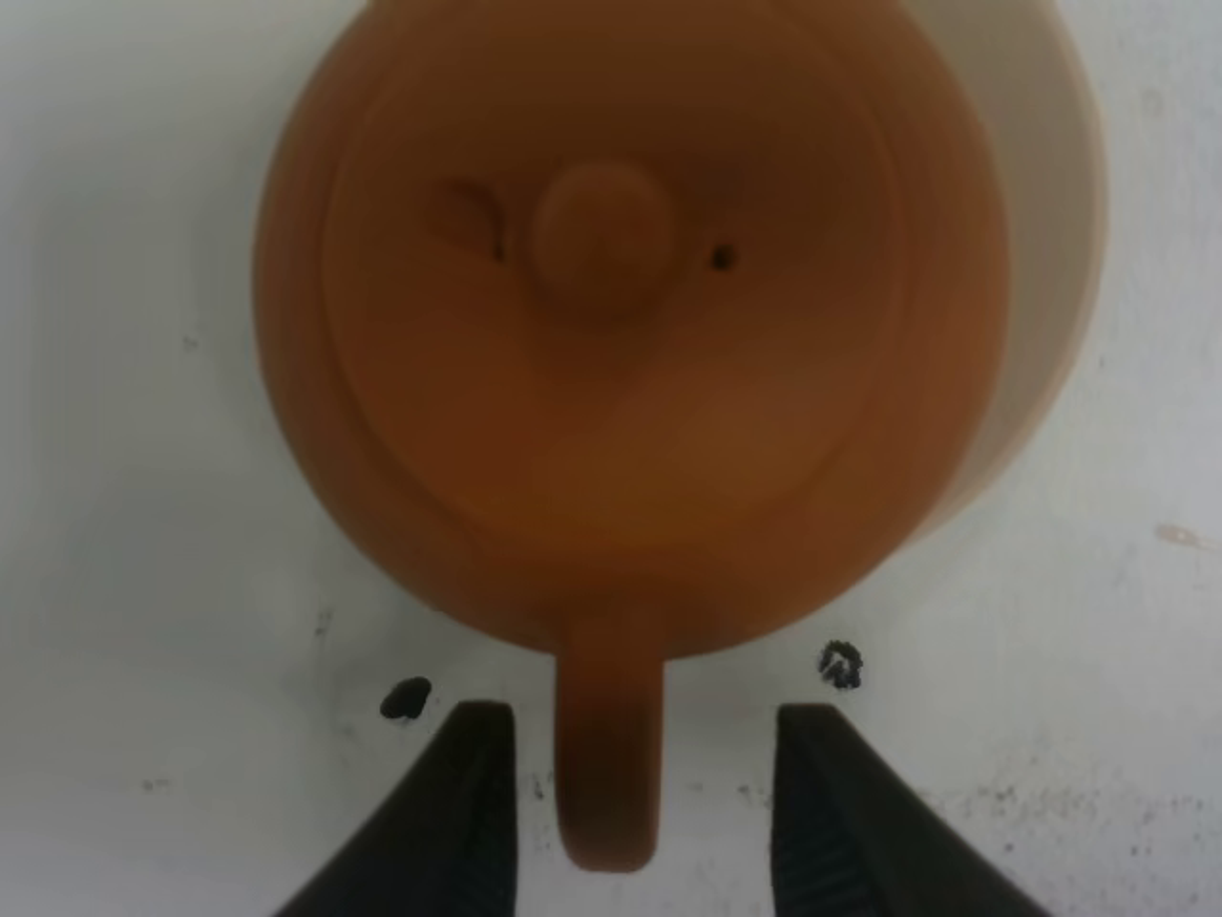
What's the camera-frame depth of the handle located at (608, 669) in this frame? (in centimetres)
12.4 centimetres.
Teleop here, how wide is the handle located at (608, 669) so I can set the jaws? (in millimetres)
12 millimetres.
